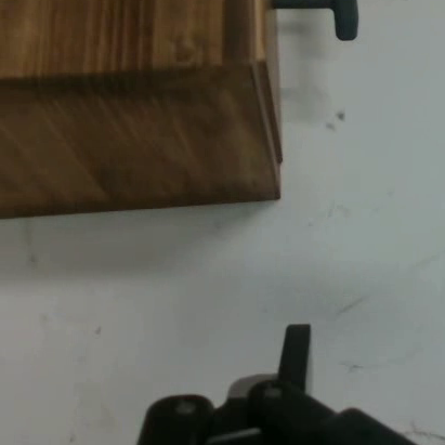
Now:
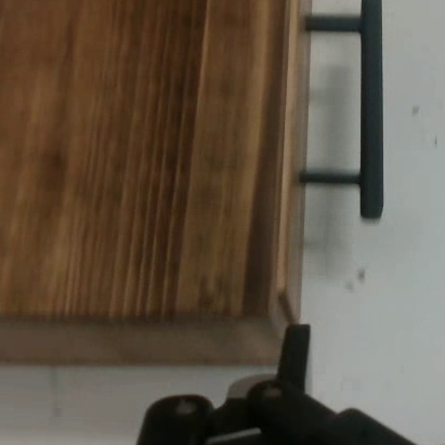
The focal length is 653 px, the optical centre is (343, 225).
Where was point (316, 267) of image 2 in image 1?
[295, 113]
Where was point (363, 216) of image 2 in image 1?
[339, 38]
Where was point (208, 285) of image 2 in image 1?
[184, 43]
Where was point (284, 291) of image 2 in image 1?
[264, 62]
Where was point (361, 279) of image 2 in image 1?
[341, 118]
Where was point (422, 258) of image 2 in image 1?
[401, 96]
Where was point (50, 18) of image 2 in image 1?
out of view
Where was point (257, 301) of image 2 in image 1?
[235, 54]
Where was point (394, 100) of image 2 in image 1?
out of view
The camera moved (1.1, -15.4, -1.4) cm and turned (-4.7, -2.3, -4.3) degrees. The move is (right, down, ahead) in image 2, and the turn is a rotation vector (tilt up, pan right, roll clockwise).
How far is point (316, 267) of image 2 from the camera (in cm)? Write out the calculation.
In image 1: (295, 113)
Lens distortion: small
Corrected for the turn = (295, 113) rotated by (4.7, 2.3, 4.3) degrees = (331, 55)
Disparity in y = 55 - 267 = -212 px
Pixels from centre = 55 - 225 = -170 px
Depth = (focal length * move down - pixels from centre * move ahead) / disparity = (653 * (-15.4) - (-170) * (-1.4)) / (-212) = (-10056.2 - 238) / (-212) = -10294.2 / (-212) = 48.6 cm
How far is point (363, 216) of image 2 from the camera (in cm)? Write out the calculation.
In image 1: (339, 38)
Lens distortion: small
Corrected for the turn = (339, 38) rotated by (4.7, 2.3, 4.3) degrees = (382, -20)
Disparity in y = -20 - 216 = -236 px
Pixels from centre = -20 - 225 = -245 px
Depth = (focal length * move down - pixels from centre * move ahead) / disparity = (653 * (-15.4) - (-245) * (-1.4)) / (-236) = (-10056.2 - 343) / (-236) = -10399.2 / (-236) = 44.1 cm
